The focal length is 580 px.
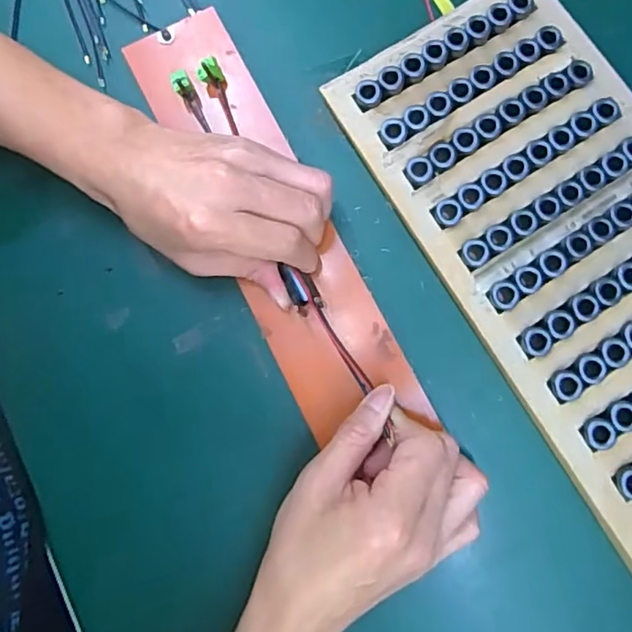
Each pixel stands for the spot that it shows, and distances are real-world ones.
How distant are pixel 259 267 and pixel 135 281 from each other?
3.73 inches

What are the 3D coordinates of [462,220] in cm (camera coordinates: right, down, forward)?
(9.3, -6.1, 35.4)

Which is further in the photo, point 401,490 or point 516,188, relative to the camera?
point 516,188

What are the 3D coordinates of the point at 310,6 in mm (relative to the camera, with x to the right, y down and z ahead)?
(-4, -228, 399)

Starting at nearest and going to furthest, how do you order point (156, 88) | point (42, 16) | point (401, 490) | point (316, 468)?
point (401, 490), point (316, 468), point (156, 88), point (42, 16)

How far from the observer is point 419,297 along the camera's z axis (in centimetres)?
37.7

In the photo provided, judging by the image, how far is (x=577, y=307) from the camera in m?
0.34

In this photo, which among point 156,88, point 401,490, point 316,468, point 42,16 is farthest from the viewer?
point 42,16

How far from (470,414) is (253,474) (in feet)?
0.45

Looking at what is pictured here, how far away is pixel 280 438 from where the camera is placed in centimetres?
36.3

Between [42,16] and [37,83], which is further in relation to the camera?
[42,16]

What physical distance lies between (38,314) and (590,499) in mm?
365

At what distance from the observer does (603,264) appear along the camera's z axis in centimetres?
34.3

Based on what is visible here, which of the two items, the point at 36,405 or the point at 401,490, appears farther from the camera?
the point at 36,405

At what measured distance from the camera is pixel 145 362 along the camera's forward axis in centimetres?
39.3

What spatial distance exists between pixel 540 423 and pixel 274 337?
0.17 meters

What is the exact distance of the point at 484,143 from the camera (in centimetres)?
35.0

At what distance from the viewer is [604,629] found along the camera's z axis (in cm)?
35.6

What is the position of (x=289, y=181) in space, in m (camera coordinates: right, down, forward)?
(-0.015, -0.078, 0.326)

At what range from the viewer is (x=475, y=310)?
352mm

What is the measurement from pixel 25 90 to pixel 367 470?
296 millimetres

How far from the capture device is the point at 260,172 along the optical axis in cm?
32.2

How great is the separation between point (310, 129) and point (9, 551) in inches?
11.71
